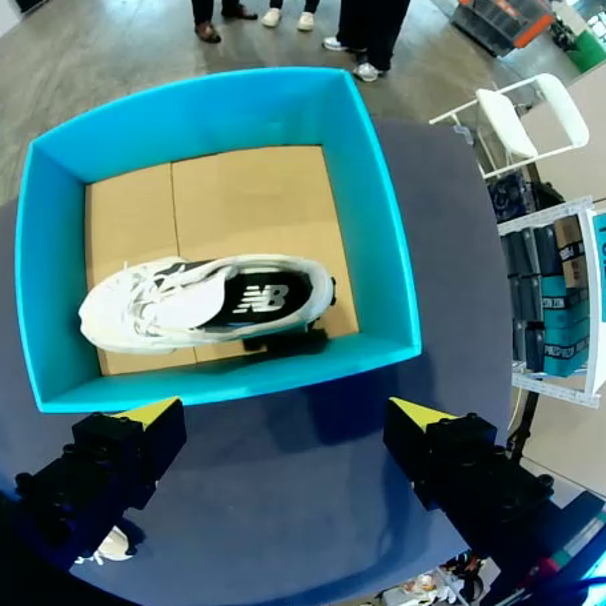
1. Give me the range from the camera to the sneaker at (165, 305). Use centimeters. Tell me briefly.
The sneaker at (165, 305) sits 23.9 centimeters from the camera.
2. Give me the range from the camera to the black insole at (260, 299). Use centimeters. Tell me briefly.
The black insole at (260, 299) sits 29.6 centimeters from the camera.
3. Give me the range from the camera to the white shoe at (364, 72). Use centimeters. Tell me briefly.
The white shoe at (364, 72) sits 114.9 centimeters from the camera.
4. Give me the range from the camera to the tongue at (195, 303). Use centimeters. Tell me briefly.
The tongue at (195, 303) sits 22.6 centimeters from the camera.
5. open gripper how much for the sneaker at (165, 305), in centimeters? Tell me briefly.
The sneaker at (165, 305) has a width of 7.2 centimeters.
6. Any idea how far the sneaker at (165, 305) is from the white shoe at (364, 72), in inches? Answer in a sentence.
A straight line from the sneaker at (165, 305) to the white shoe at (364, 72) would be 65.9 inches long.
